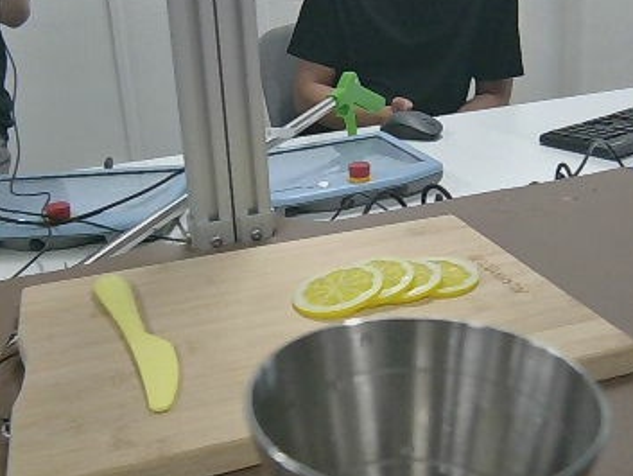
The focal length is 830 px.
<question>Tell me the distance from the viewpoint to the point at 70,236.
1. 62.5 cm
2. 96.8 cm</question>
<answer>2</answer>
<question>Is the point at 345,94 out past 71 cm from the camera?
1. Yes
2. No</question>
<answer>1</answer>
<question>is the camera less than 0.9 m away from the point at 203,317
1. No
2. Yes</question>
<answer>2</answer>
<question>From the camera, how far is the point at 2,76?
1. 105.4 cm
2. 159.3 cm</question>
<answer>2</answer>
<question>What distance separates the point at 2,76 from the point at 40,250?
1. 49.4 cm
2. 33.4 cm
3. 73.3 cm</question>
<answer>3</answer>
